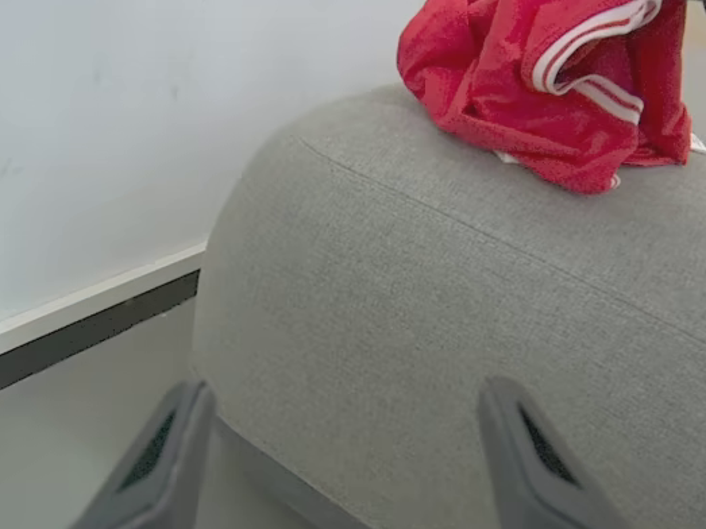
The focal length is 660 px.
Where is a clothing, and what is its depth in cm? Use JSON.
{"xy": [540, 64], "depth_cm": 33.0}
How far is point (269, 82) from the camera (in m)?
0.719
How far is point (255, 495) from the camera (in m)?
0.589
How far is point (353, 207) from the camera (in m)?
0.389
